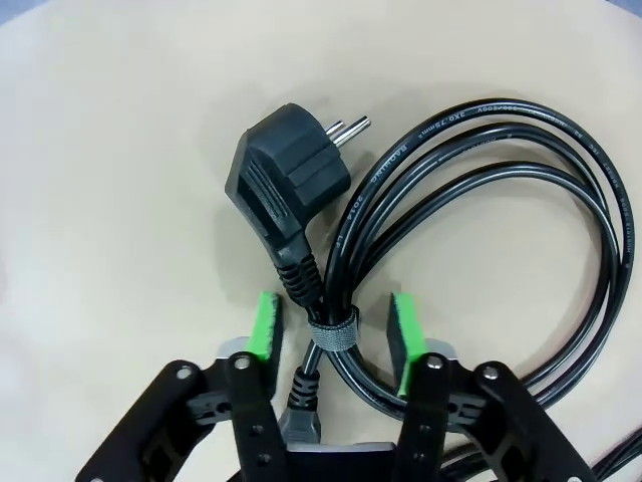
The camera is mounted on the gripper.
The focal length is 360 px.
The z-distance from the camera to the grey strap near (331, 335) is 13.5 centimeters.
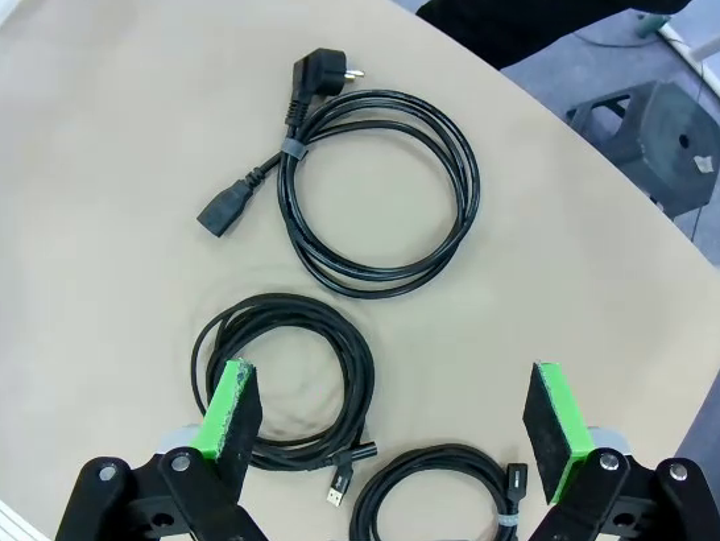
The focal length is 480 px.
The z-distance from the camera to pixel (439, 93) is 37.6 centimeters.
